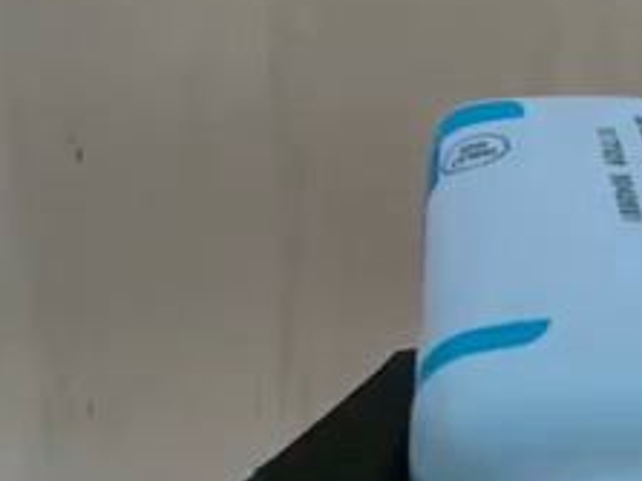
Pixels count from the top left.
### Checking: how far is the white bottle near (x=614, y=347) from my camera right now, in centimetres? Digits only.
7.1

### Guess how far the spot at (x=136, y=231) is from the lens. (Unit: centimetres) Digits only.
17.8

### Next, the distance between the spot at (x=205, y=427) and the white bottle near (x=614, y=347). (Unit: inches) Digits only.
4.8

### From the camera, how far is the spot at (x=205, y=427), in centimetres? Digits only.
18.1

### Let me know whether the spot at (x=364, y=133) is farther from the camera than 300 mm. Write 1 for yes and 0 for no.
0

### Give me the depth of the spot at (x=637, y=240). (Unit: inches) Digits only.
3.3

